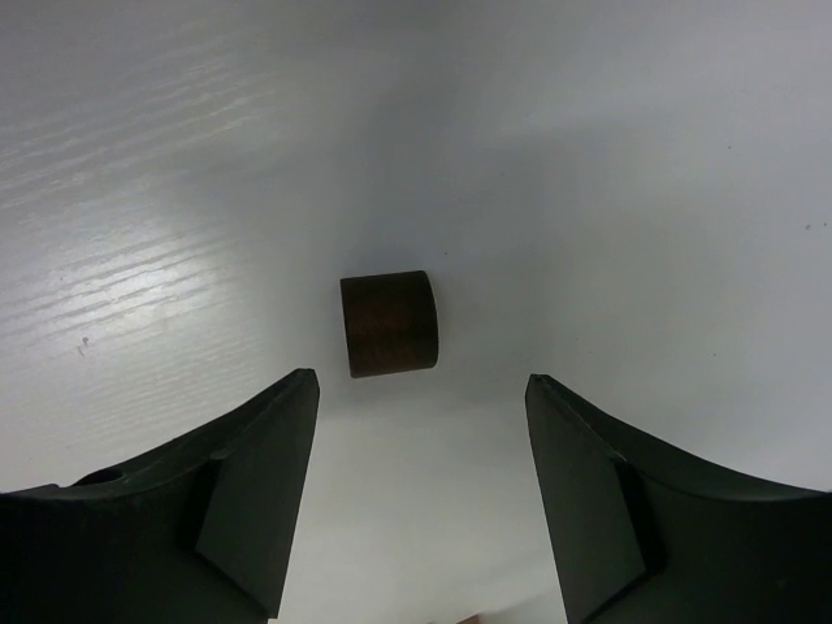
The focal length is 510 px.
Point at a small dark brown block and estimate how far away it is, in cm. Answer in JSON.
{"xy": [391, 325], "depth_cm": 16.6}
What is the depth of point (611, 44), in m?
0.164
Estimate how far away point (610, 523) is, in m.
0.083
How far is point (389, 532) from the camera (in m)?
0.206
